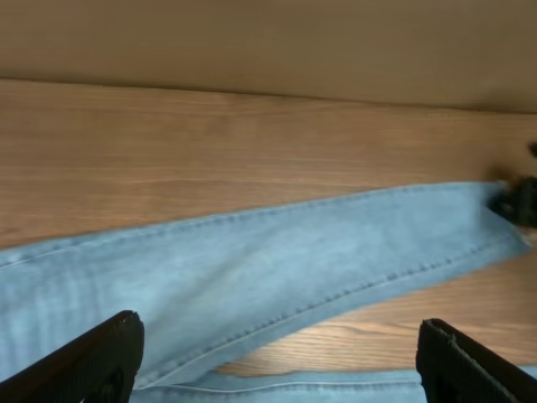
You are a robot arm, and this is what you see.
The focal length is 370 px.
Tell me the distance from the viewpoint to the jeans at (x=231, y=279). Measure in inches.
20.6 in

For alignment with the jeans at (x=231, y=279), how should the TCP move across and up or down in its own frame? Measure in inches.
left: 3.0 in and down: 10.1 in

